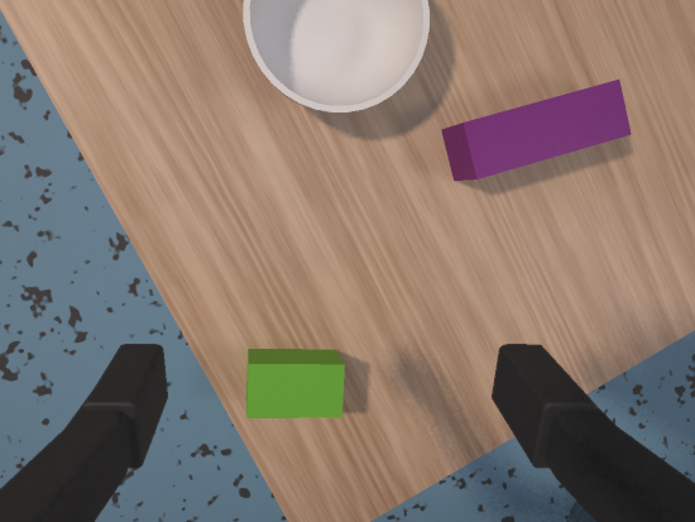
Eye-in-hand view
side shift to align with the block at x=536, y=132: right by 11.4 centimeters
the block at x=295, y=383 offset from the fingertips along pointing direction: 9.4 centimeters
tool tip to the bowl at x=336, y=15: 19.0 centimeters
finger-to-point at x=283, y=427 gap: 15.7 centimeters
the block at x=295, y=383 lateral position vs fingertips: left by 0.8 centimeters
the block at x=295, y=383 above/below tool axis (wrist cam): down by 7.6 centimeters
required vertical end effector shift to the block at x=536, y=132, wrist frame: up by 4.3 centimeters
